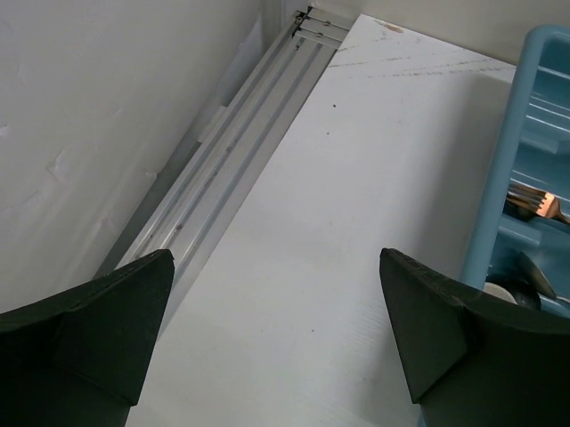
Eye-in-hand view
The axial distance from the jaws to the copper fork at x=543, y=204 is 17.4 centimeters.
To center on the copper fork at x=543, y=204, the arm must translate right.
